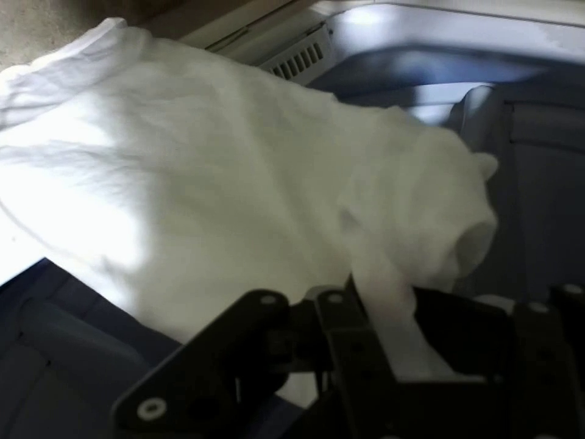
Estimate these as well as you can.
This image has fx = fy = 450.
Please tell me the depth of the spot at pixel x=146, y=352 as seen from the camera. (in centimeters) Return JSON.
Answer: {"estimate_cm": 51.1}
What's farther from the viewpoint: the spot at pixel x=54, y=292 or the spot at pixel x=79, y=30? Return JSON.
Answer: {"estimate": "spot at pixel x=79, y=30"}
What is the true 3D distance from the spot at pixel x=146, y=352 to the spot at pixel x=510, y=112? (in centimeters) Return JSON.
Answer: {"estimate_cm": 49.0}
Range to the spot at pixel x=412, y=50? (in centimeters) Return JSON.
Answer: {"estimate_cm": 46.3}
